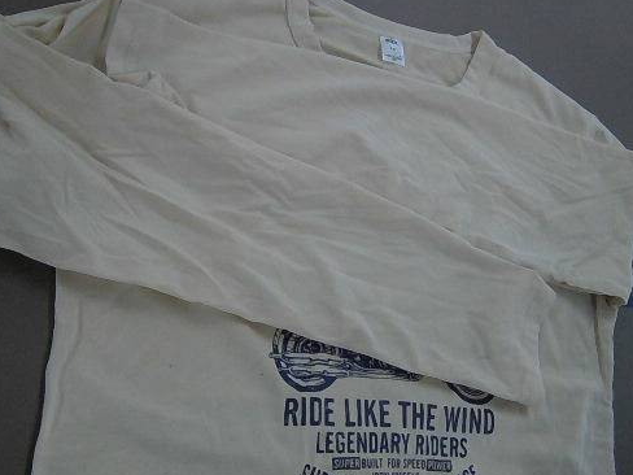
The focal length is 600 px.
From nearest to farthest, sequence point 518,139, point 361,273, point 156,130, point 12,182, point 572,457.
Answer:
1. point 12,182
2. point 156,130
3. point 361,273
4. point 572,457
5. point 518,139

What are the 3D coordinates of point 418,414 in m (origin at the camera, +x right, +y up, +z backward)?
(0.067, -0.117, -0.395)

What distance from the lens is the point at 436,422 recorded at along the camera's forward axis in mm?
400

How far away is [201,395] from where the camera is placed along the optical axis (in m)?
0.34

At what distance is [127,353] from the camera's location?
335 mm

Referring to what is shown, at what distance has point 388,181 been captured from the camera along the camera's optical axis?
0.44 m

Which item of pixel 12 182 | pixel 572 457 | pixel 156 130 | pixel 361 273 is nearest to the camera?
pixel 12 182

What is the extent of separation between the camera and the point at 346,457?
36.7cm

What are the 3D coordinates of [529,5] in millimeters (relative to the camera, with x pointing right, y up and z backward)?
(197, 213, -567)

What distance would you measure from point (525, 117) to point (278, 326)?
28.9 cm

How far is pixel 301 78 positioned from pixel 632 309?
335mm

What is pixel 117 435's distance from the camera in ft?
1.05

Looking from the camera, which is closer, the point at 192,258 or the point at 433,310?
the point at 192,258

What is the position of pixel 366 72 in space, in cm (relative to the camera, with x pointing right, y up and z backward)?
(3.8, 12.5, -46.0)

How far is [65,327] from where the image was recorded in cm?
32.7

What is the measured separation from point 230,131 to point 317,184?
68 millimetres

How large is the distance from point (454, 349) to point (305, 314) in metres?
0.11

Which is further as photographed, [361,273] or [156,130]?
[361,273]

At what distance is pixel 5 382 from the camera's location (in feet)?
1.01

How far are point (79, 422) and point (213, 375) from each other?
76mm

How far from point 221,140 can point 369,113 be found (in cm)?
12.2

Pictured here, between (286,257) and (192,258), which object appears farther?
(286,257)

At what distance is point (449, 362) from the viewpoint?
0.41 metres
